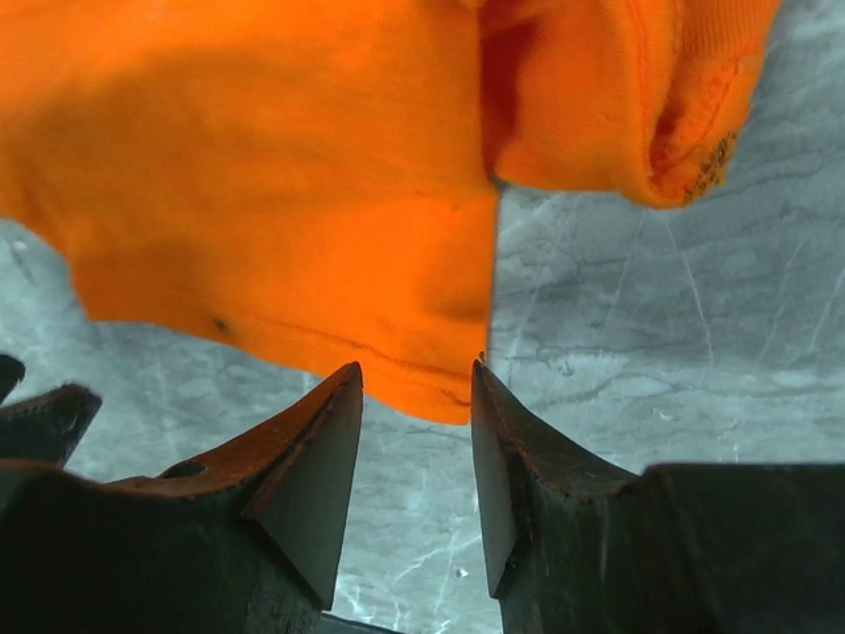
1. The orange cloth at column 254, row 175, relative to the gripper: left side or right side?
Left.
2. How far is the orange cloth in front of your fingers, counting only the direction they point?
47 millimeters.
